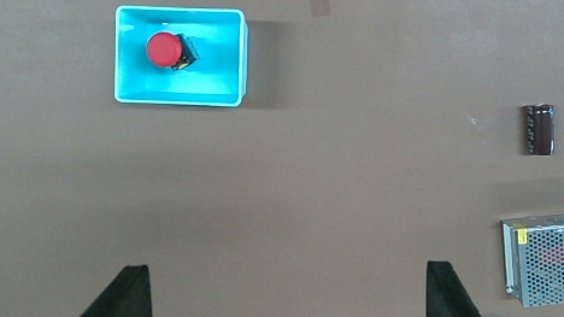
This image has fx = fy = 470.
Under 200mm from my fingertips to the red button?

no

